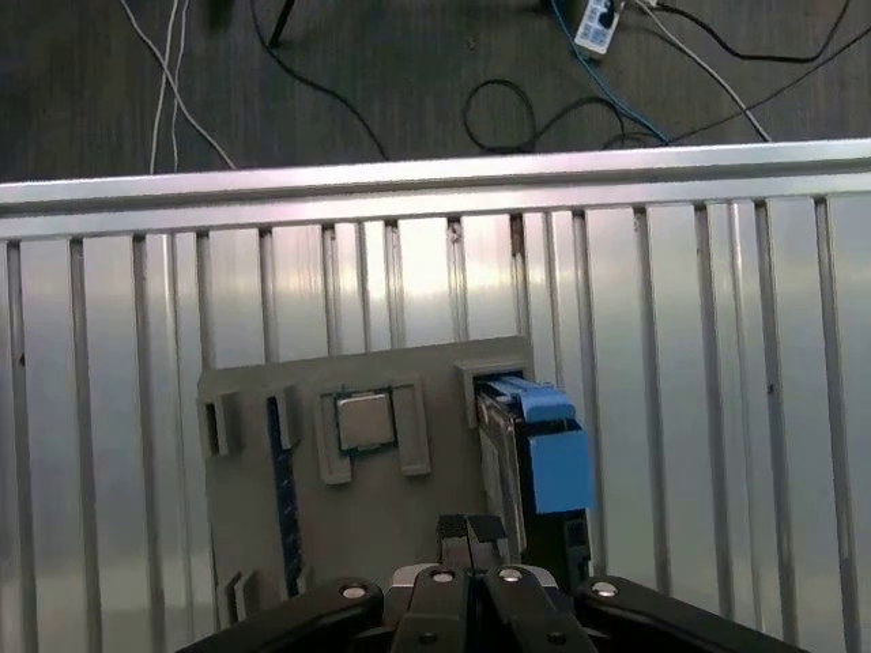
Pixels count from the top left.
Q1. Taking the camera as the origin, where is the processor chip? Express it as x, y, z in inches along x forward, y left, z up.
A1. (12.6, 1.6, -2.1)

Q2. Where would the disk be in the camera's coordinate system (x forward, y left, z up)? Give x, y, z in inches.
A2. (7.3, -1.2, -1.6)

